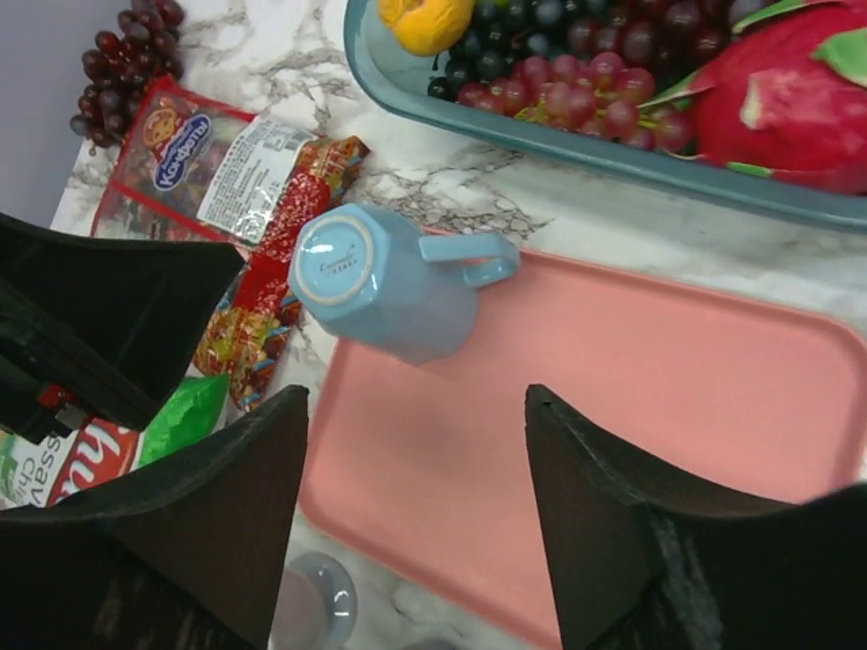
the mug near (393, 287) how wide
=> 7.2 centimetres.
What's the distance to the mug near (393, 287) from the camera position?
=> 26.5 centimetres.
